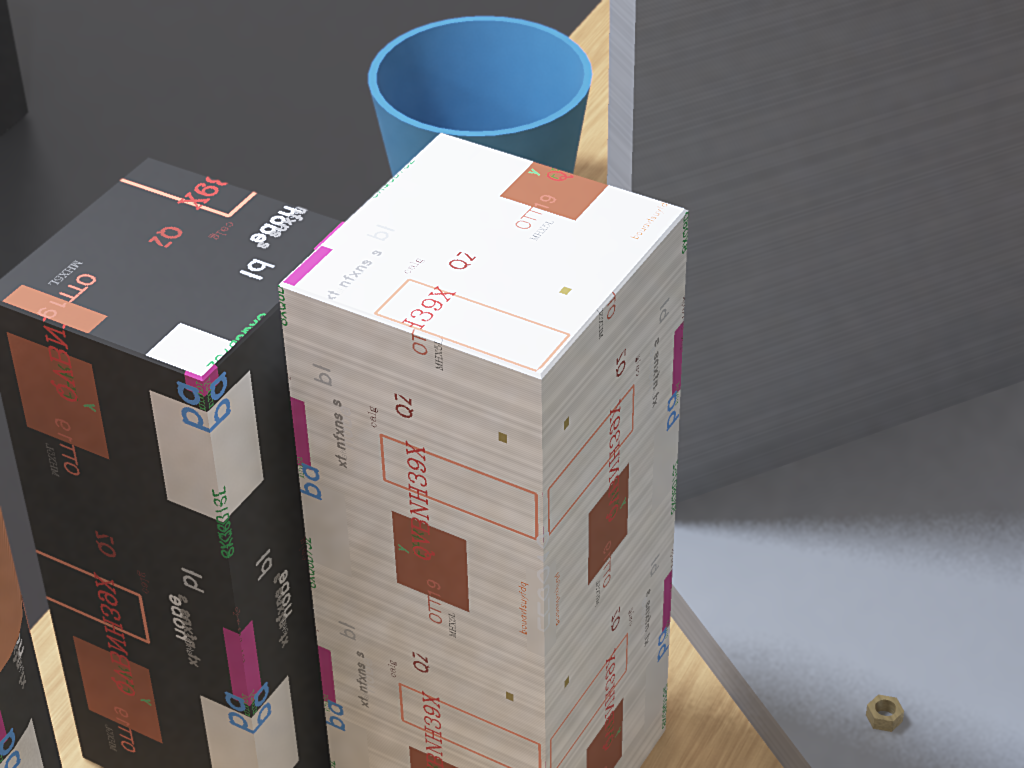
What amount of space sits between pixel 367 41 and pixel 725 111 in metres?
2.01

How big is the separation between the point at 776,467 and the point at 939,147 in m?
0.13

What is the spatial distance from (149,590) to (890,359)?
0.28 meters

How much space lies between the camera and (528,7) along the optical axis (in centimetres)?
264.7

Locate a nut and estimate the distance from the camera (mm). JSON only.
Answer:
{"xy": [884, 706], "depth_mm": 643}

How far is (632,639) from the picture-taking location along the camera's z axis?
60.2cm

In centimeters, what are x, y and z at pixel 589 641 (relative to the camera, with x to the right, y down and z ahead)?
(2.1, 6.9, 57.0)

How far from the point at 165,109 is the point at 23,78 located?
19.3 centimetres

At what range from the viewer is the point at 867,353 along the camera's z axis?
71.4cm

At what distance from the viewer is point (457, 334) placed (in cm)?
49.5

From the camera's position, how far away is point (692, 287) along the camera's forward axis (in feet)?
2.16

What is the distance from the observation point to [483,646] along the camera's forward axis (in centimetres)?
55.4

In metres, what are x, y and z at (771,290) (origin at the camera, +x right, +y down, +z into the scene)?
(0.082, -0.030, 0.675)

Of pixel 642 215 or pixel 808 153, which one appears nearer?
pixel 642 215

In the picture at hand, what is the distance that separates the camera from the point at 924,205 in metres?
0.68

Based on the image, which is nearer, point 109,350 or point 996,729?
point 109,350

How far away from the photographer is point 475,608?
1.791 feet

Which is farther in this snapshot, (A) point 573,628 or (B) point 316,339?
(A) point 573,628
